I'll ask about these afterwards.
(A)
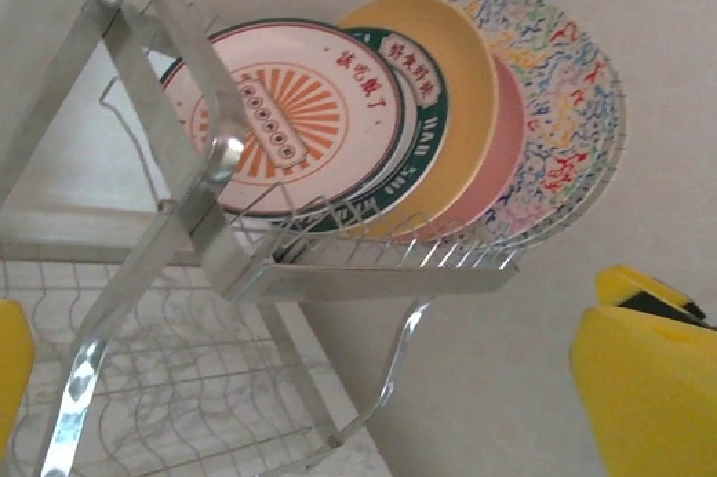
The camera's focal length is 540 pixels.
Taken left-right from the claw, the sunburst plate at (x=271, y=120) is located 23 mm to the left.
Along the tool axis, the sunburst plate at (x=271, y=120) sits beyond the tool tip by 282 mm.
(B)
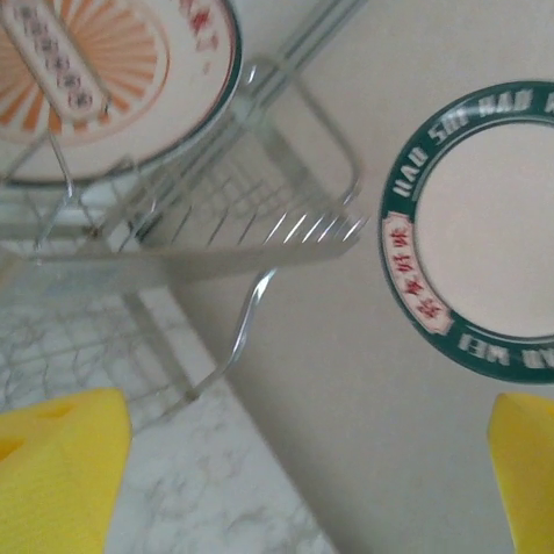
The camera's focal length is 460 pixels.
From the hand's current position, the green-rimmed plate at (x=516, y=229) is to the right.
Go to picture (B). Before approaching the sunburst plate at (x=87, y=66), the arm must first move 120 mm to the left and 50 mm up.
